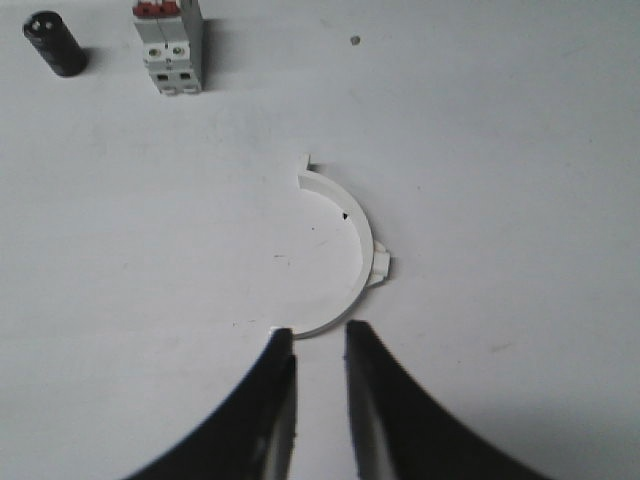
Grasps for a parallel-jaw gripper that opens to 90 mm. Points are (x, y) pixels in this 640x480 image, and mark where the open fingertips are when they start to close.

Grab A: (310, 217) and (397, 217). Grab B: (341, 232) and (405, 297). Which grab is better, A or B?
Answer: A

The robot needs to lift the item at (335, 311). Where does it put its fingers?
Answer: [[342, 251], [402, 252]]

